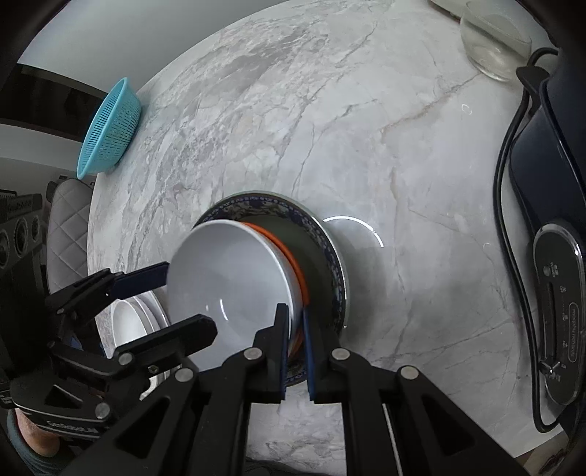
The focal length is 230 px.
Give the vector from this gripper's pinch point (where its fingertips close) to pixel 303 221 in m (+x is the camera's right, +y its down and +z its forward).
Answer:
(0.005, -0.057, 0.014)

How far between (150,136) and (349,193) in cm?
37.9

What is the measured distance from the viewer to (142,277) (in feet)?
0.476

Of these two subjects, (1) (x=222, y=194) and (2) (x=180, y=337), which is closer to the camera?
(2) (x=180, y=337)

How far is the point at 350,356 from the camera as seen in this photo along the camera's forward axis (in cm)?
7.5

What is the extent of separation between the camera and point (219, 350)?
158 millimetres

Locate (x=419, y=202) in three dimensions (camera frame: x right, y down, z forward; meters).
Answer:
(0.100, -0.041, 0.155)

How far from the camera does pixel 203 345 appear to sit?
9.5 centimetres

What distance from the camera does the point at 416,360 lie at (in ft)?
0.494

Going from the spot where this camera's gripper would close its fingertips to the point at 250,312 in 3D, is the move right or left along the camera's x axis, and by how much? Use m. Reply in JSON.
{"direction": "left", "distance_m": 0.035}

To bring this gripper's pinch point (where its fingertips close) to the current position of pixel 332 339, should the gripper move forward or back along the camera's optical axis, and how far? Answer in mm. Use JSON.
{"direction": "back", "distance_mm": 40}

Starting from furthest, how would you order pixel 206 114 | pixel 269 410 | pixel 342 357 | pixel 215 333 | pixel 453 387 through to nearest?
pixel 206 114
pixel 269 410
pixel 453 387
pixel 215 333
pixel 342 357

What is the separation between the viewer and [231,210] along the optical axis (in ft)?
0.550

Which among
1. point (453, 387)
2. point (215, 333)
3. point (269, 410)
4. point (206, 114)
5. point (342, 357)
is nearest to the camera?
point (342, 357)

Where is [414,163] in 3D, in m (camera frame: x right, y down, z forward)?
(0.100, -0.076, 0.156)

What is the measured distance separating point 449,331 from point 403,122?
18.3 cm

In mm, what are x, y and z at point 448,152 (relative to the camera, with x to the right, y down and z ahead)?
(132, -86, 143)

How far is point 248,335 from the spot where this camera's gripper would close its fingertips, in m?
0.059

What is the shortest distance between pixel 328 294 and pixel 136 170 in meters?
0.400

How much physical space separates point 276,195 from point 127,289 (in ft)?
0.439

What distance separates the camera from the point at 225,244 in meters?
0.152

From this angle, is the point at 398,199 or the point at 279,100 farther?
the point at 279,100

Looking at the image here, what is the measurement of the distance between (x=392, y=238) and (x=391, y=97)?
0.454ft

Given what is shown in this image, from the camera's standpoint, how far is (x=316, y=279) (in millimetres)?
145

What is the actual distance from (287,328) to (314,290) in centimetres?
5.2

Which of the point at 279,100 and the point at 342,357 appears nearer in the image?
the point at 342,357

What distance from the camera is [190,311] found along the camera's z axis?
16.3 centimetres
